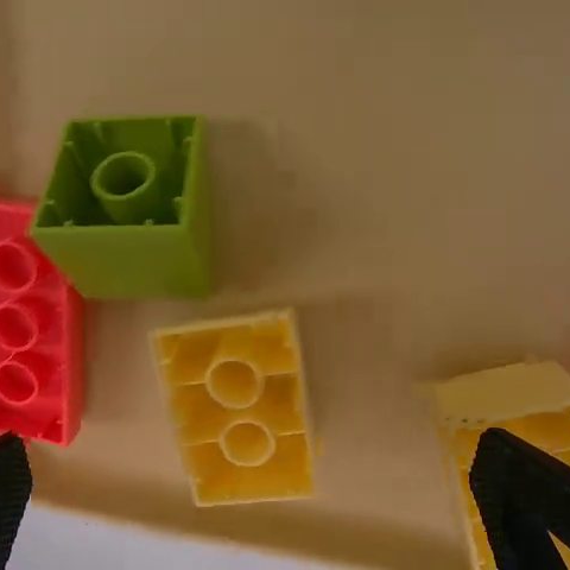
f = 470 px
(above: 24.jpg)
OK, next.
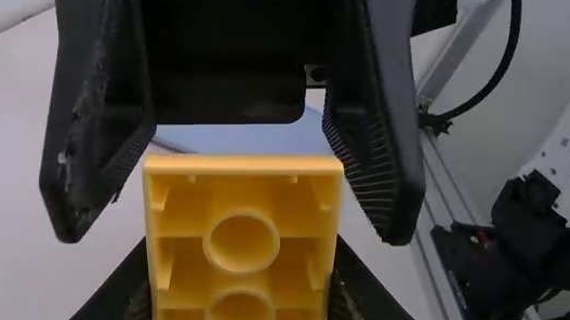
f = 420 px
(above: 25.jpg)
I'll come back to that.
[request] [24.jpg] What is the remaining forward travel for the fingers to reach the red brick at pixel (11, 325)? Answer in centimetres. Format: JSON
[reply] {"answer_cm": 3.9}
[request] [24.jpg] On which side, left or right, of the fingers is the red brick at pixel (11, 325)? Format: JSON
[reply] {"answer": "left"}
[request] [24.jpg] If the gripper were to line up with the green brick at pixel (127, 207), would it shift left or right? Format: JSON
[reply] {"answer": "left"}
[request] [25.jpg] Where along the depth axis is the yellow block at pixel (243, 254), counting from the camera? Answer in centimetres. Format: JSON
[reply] {"answer_cm": 7.8}
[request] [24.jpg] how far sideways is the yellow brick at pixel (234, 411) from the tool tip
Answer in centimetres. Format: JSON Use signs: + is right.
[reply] {"right_cm": -0.4}
